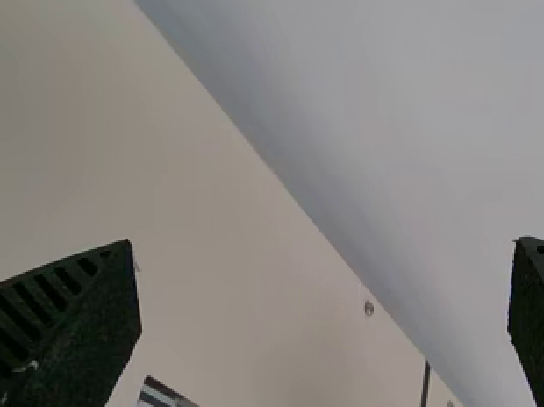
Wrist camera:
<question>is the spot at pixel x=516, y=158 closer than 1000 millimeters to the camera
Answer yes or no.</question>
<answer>Yes</answer>
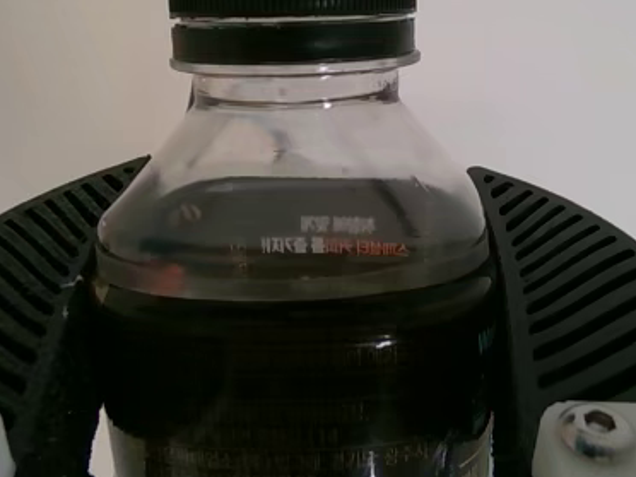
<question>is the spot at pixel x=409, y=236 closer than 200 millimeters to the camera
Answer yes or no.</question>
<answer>Yes</answer>
